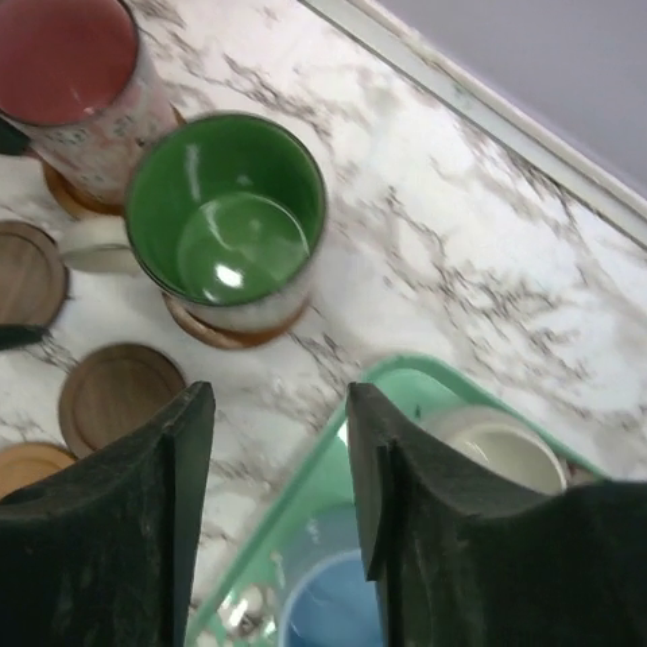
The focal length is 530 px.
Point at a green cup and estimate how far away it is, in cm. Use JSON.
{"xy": [225, 202], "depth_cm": 36.3}
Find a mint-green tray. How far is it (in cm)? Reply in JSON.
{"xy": [423, 384], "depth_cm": 37.2}
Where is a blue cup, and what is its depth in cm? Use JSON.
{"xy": [326, 603], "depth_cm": 34.7}
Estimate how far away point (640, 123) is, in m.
0.352
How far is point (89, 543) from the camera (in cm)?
6.2
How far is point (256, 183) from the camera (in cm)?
34.7
